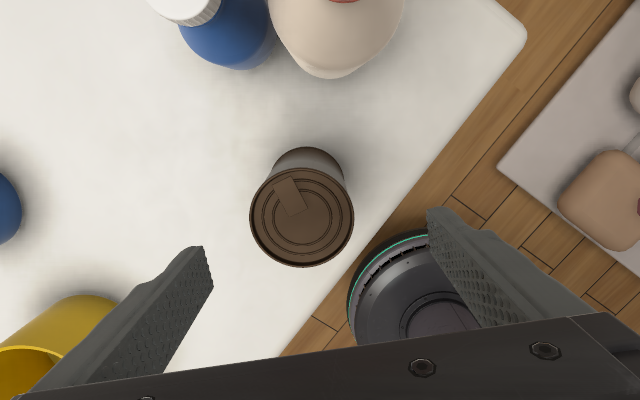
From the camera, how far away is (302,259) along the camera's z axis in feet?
0.81

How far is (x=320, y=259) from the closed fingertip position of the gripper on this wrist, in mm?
64

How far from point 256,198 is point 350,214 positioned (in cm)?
6.1

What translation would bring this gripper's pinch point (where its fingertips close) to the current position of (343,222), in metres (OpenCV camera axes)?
(0.017, -0.010, 0.056)

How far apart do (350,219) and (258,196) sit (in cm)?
6.1

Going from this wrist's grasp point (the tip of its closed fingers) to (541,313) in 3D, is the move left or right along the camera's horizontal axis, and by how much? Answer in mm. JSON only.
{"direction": "right", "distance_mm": 55}

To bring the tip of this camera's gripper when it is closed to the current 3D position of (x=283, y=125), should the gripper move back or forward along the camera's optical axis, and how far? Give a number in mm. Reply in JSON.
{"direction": "forward", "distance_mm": 133}

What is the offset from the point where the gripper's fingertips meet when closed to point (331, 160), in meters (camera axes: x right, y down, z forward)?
(0.011, -0.057, 0.118)

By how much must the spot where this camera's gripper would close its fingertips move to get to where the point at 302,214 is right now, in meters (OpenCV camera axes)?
(-0.010, -0.015, 0.054)

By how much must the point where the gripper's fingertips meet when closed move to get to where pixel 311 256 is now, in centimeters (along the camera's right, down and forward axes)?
(-0.4, 1.3, 6.2)

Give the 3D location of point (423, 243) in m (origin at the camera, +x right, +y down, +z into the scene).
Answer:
(0.249, 0.105, 0.887)

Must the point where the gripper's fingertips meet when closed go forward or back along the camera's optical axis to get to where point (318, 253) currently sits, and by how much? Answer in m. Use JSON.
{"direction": "forward", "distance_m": 0.062}

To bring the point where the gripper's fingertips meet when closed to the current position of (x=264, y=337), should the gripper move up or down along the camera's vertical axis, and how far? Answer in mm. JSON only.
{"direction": "down", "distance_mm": 116}

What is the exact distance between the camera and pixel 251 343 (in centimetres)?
37.7

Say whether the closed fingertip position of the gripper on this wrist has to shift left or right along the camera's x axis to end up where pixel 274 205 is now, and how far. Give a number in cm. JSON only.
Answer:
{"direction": "left", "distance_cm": 2.8}

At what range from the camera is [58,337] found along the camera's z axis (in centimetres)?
29.6

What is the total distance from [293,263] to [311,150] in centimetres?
10.3

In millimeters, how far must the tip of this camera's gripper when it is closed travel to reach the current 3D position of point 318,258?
65

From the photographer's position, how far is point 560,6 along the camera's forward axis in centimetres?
94.4

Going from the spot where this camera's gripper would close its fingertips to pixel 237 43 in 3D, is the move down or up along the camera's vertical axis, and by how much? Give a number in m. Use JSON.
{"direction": "up", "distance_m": 0.121}
